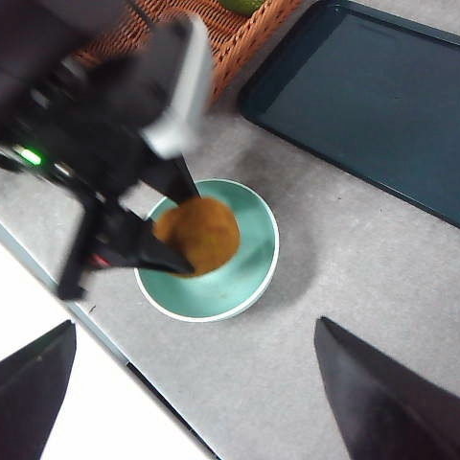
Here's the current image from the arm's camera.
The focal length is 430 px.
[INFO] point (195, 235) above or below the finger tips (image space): Above.
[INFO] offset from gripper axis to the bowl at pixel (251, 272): Right: 1.8 in, then down: 3.7 in.
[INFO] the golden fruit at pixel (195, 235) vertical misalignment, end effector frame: Down: 1.4 in.
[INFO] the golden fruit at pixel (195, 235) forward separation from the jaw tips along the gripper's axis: 6.5 in.
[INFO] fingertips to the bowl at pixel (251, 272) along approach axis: 8.8 in.
